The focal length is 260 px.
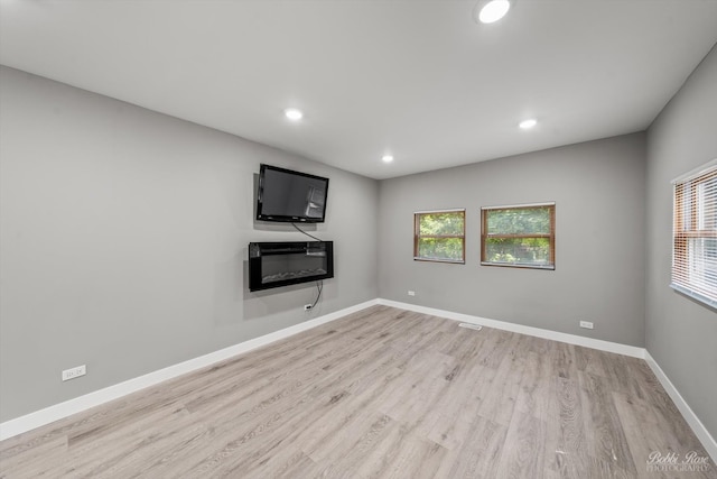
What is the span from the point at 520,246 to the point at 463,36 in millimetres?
3173

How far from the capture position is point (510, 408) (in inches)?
84.1

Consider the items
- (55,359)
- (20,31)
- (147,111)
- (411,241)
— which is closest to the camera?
(20,31)

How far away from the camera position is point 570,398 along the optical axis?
2258mm

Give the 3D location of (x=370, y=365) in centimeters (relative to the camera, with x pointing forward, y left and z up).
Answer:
(287, -13, -137)

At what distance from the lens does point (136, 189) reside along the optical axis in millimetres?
2430

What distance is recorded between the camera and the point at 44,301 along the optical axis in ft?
6.57

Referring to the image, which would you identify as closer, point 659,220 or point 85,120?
point 85,120

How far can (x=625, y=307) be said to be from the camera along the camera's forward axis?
309 cm

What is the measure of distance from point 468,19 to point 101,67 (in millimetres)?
2482

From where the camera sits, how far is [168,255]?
2.63 metres

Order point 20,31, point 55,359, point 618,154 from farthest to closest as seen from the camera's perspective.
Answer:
point 618,154 > point 55,359 > point 20,31

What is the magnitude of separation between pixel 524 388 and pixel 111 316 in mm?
3743

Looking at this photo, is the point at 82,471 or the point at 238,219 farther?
the point at 238,219

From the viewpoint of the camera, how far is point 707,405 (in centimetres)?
171

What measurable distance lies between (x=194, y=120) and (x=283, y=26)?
5.85ft

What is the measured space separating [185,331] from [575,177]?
4942 millimetres

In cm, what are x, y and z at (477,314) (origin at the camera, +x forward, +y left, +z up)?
(418, -189, -119)

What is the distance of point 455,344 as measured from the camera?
134 inches

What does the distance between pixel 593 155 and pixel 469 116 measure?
76.3 inches

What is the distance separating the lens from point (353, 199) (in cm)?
483

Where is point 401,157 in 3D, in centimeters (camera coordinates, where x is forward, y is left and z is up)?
(394, -65, 122)

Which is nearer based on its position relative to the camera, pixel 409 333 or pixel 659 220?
pixel 659 220
